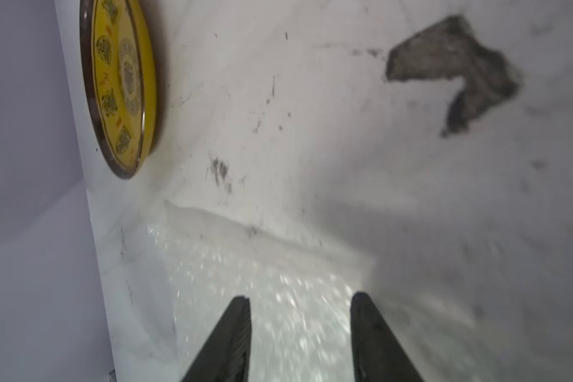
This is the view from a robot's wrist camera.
(1) Tell me the horizontal and vertical moves to align the end effector with the yellow plate at [116, 48].
Solution: 155 millimeters to the left; 49 millimeters up
(2) please estimate depth for the yellow plate at [116, 48]
Solution: 246 millimeters
